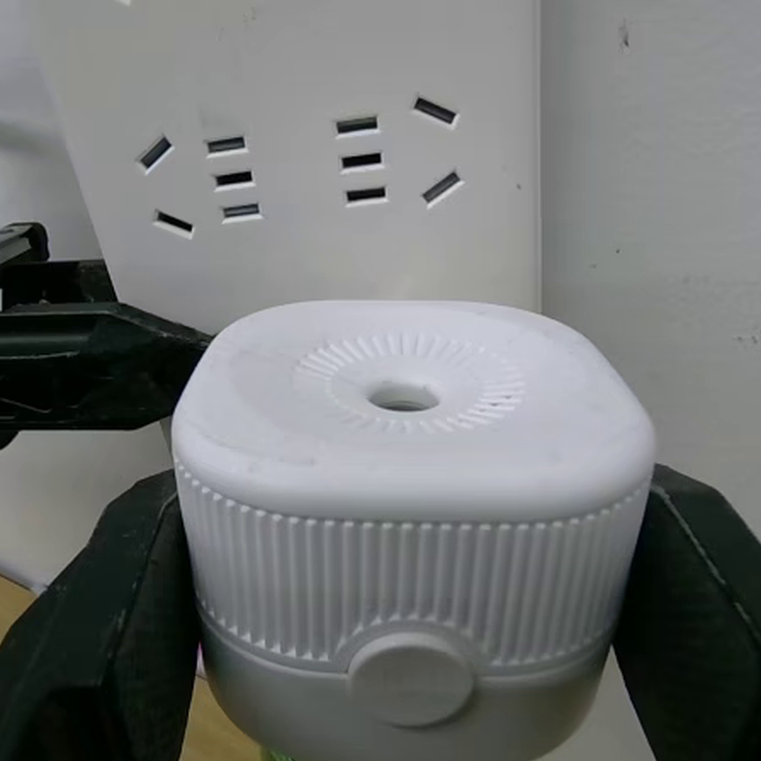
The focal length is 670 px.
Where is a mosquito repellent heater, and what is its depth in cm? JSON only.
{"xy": [410, 532], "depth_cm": 6.4}
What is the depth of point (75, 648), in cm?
6.0
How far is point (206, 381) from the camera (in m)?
0.082
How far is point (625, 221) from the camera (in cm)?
17.4
